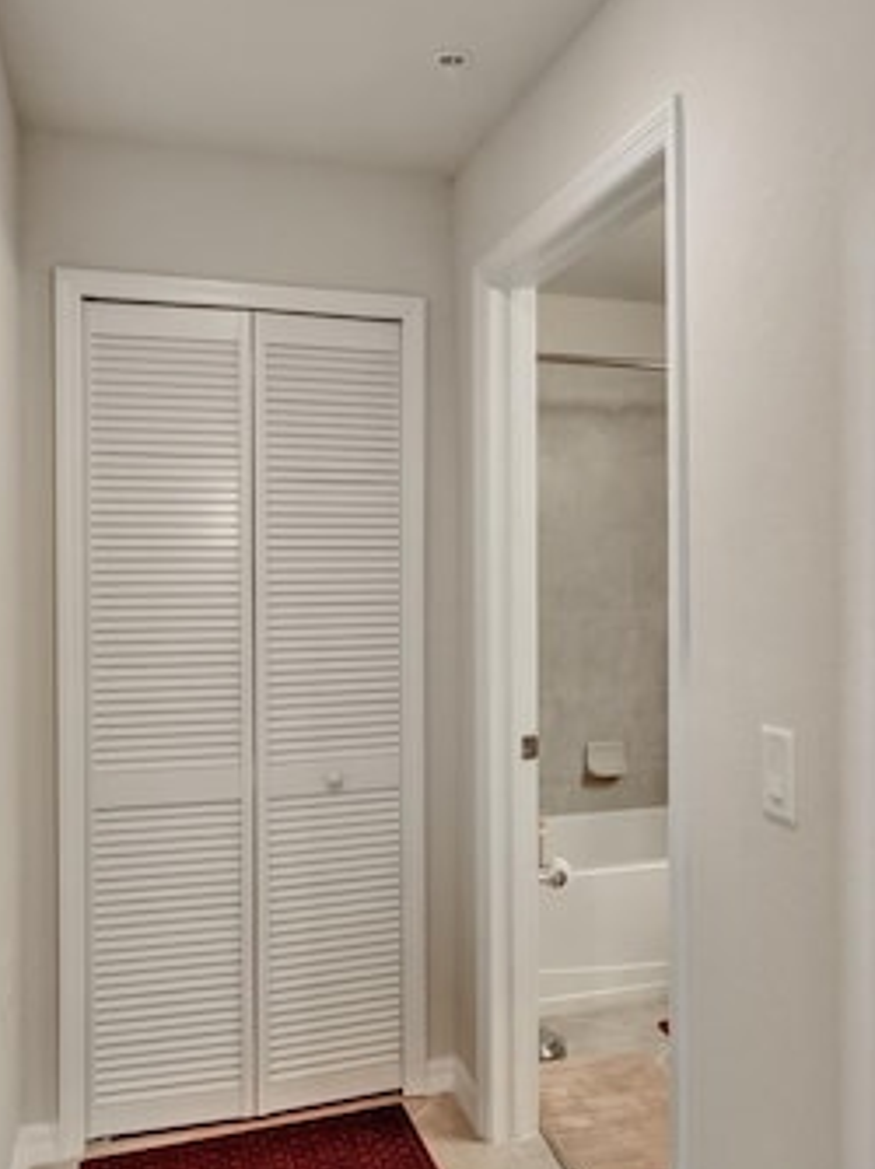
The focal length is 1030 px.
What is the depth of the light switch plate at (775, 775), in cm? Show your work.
Endpoints: (777, 725), (779, 824)
Actual span ≈ 13.5 cm
Span in the image = √((779 - 777)² + (824 - 725)²) = 99 px
Distance = focal length × actual span / span in the image = 1030 × 13.5 / 99 = 140.5 cm
